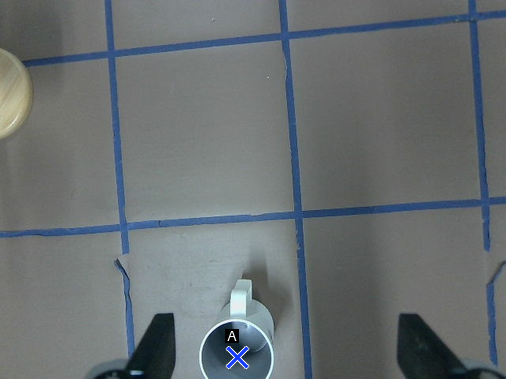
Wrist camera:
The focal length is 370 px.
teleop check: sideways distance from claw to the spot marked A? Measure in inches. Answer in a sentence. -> Lining my fingers up with the spot marked A takes a sideways move of 1.5 inches left.
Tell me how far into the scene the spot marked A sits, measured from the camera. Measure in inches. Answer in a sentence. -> The camera sees the spot marked A at a depth of 18.5 inches.
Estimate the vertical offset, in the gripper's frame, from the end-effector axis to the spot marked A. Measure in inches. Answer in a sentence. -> On the wrist cam picture, the spot marked A is away from where the fingers aim, vertically, by 7.5 inches down.
